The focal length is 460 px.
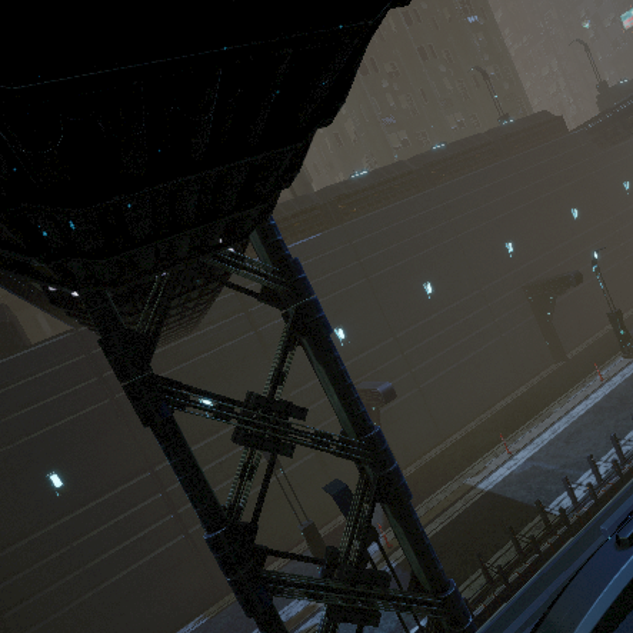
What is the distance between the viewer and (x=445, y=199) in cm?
2412

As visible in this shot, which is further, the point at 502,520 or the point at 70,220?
the point at 502,520

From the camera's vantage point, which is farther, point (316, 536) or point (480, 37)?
point (480, 37)

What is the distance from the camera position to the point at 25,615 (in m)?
16.7

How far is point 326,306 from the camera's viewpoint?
21.3m

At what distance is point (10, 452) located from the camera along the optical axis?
17.2 m

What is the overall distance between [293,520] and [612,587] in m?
17.3

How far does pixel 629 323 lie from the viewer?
25.3 metres

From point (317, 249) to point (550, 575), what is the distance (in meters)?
15.6

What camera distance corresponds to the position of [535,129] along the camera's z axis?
27.4 metres

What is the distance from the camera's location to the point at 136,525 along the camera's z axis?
1795 centimetres

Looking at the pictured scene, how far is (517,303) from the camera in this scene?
24.8 metres

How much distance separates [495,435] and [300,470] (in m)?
9.02

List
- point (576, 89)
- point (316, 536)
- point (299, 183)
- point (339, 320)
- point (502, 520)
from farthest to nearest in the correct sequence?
point (576, 89), point (299, 183), point (339, 320), point (316, 536), point (502, 520)

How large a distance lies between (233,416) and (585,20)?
262ft

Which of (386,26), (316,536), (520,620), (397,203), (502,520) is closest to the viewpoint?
(520,620)

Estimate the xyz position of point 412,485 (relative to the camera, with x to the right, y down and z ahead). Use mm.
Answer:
(4300, 7478, 19608)

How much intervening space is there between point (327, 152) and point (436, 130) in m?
9.33

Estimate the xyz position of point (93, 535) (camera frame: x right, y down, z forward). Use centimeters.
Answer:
(-797, 799, 1751)

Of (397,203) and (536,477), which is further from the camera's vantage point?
(397,203)

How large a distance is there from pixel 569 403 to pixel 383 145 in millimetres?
23915

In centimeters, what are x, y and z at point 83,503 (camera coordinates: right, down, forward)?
(-850, 699, 1794)

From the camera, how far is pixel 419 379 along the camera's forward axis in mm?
22272
